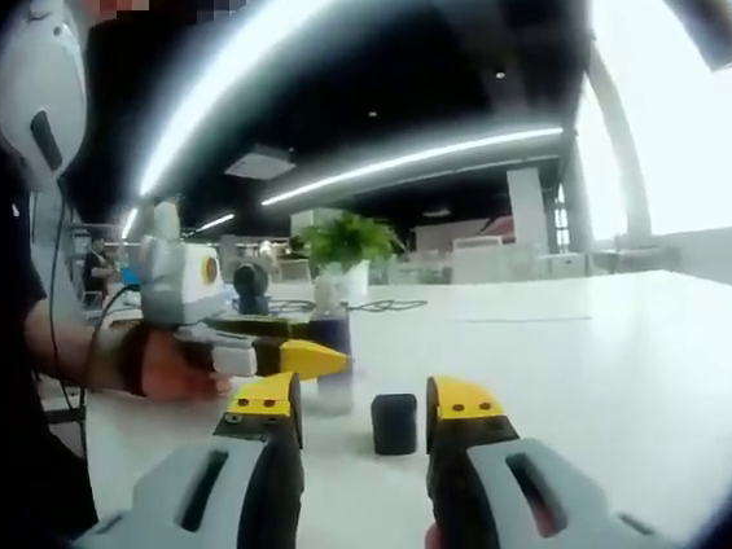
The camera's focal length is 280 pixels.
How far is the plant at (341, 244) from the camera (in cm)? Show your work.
Physical size: about 30.2 cm
Opposite edges: (310, 257), (387, 226)
Size in the image = sqrt((387 - 310)^2 + (257 - 226)^2) = 83 px
Distance = focal length * physical size / size in the image = 280 * 30.2 / 83 = 101.9 cm
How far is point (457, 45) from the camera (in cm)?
195.2
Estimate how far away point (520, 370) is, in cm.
24.6
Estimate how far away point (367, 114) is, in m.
3.11
